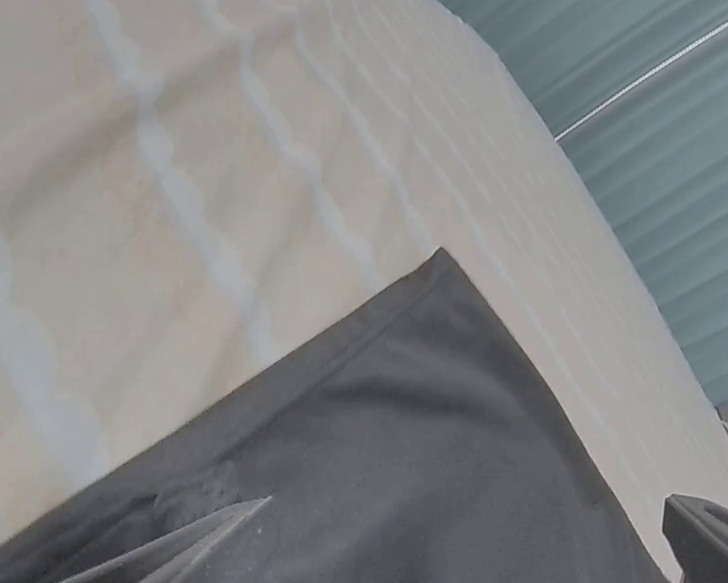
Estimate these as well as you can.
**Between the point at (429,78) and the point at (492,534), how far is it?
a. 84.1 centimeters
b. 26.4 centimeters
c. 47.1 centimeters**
c. 47.1 centimeters

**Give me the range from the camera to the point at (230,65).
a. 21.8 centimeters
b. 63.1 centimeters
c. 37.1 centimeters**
a. 21.8 centimeters

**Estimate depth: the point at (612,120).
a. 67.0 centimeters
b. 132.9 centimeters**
b. 132.9 centimeters

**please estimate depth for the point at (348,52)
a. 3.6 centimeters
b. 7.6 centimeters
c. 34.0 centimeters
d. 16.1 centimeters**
c. 34.0 centimeters

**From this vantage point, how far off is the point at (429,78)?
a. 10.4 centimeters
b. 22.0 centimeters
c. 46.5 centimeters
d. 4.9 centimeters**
c. 46.5 centimeters

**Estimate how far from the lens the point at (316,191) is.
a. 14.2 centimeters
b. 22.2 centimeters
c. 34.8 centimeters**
b. 22.2 centimeters

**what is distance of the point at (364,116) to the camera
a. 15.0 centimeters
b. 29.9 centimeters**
b. 29.9 centimeters

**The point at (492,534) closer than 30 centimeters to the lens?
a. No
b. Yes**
b. Yes

